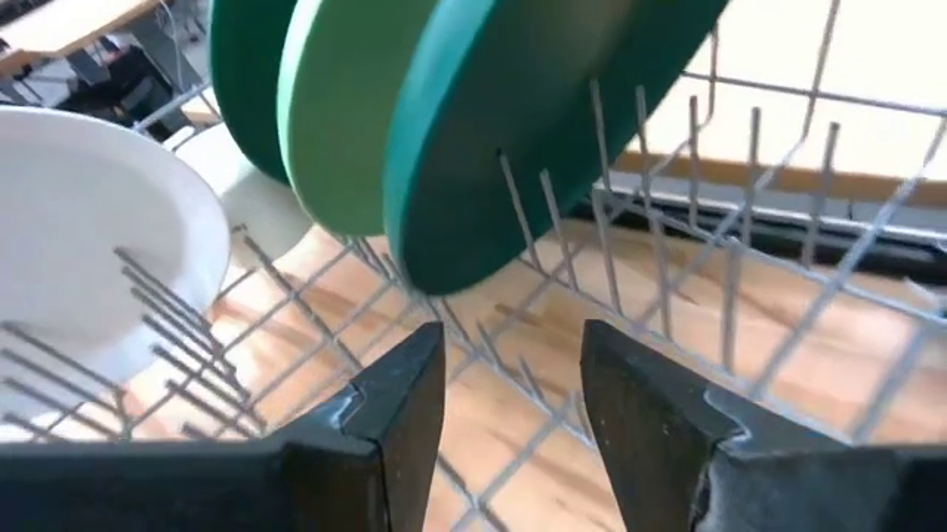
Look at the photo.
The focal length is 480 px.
Find the white plate at 99,192 in the image. Is the dark green plate at 645,34 to the right or left of it?
Right.

To head to the dark green plate at 645,34, should the white plate at 99,192 move down or up in the image?
Up.

